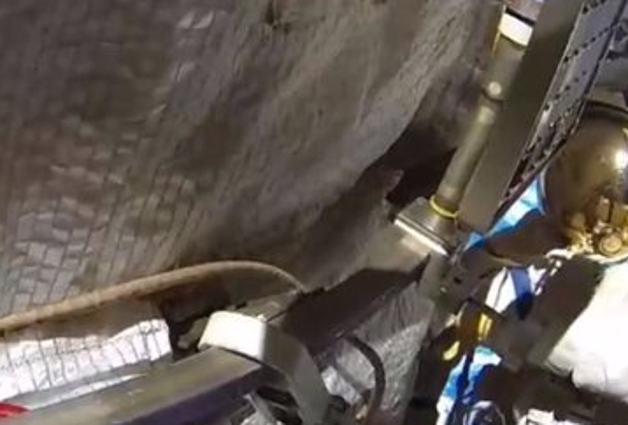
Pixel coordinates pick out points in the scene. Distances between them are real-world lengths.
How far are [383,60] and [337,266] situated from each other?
144 mm

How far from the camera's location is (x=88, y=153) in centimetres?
61

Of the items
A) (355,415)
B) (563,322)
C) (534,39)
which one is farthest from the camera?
(563,322)

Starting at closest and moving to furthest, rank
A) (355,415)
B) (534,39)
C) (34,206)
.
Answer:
(34,206) → (534,39) → (355,415)

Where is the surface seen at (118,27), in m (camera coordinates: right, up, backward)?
(-0.08, 0.07, -0.57)

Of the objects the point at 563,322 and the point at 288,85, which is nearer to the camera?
the point at 288,85

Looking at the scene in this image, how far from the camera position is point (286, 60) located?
668 mm

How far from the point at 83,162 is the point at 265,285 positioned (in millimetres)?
170

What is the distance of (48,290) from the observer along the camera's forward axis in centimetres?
63

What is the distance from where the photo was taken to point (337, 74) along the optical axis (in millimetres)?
728

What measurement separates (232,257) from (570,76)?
23 cm

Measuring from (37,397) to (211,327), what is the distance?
90 mm

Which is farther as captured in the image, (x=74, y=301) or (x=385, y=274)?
(x=385, y=274)

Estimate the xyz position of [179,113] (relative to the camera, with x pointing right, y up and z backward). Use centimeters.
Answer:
(-6, 4, -63)

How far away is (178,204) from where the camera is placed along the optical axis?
67cm

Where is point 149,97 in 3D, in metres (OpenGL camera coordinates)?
(-0.07, 0.05, -0.61)

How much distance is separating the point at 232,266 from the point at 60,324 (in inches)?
3.7

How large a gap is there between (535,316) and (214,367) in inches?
20.5

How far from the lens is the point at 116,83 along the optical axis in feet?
1.94

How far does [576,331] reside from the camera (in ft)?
3.64

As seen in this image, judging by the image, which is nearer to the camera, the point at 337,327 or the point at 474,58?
the point at 337,327

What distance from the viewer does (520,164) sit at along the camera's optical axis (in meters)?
0.81

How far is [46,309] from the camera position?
62 centimetres
